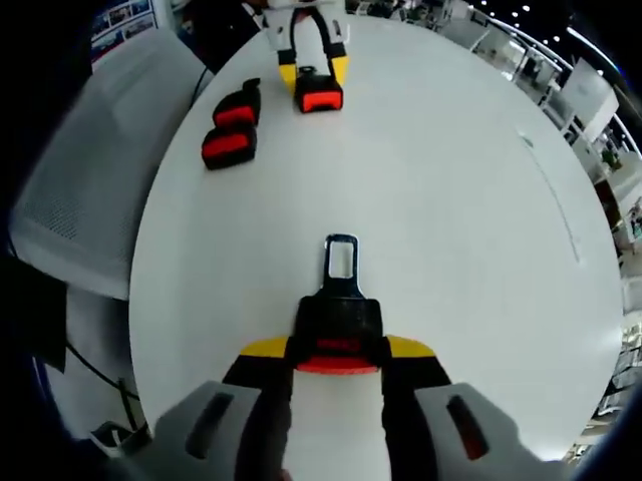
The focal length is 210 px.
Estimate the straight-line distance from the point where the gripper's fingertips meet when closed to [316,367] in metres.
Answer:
0.029

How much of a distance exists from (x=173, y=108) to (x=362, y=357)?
41.3 centimetres

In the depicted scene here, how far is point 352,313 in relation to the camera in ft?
0.379

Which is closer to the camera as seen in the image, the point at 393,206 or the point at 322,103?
the point at 393,206

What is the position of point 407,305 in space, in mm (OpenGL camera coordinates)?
(56, -42, -137)

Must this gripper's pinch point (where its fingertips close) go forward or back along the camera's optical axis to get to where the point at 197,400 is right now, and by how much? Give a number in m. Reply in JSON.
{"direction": "back", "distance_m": 0.080}

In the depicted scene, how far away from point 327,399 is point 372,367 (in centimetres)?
4.7

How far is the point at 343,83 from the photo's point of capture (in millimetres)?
244

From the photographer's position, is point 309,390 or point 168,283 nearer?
point 309,390

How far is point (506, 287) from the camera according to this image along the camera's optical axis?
14.0 cm

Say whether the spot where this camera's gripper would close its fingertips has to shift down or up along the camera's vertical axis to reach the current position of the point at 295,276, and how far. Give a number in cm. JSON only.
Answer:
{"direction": "up", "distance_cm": 4.1}

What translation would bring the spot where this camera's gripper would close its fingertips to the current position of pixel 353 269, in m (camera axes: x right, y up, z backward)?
(0.013, 0.046, -0.017)

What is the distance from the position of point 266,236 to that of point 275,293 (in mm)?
43

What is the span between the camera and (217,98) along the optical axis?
0.780 ft

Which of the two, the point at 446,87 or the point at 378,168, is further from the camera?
the point at 446,87

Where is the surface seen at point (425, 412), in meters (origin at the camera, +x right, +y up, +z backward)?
(0.030, -0.050, -0.044)

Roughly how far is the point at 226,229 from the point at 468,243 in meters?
0.203

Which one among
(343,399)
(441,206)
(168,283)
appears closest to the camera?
(343,399)

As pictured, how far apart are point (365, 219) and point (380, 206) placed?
18 millimetres

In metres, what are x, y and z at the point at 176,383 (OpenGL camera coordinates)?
(-0.121, -0.110, -0.109)

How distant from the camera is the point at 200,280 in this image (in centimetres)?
14.1

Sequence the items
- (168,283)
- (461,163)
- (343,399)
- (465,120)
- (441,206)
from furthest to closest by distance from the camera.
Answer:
(465,120), (461,163), (441,206), (168,283), (343,399)

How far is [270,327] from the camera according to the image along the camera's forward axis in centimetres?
13.1

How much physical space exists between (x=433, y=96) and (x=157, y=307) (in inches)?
17.44

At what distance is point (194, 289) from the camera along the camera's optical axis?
0.454ft

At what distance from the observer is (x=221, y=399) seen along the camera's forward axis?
0.050 meters

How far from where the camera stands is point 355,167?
0.179m
